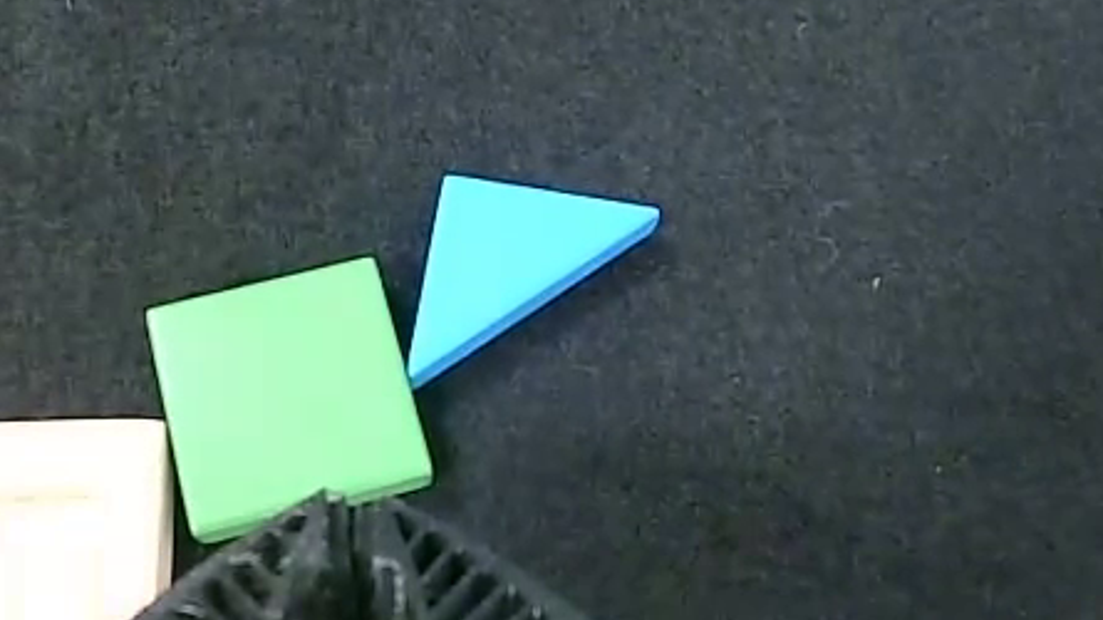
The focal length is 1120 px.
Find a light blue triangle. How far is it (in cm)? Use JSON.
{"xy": [511, 259], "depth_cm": 17.3}
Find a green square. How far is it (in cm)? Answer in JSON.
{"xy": [291, 395], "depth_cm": 16.5}
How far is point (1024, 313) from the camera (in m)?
0.18
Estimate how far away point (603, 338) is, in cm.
17.8
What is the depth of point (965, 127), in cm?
19.1
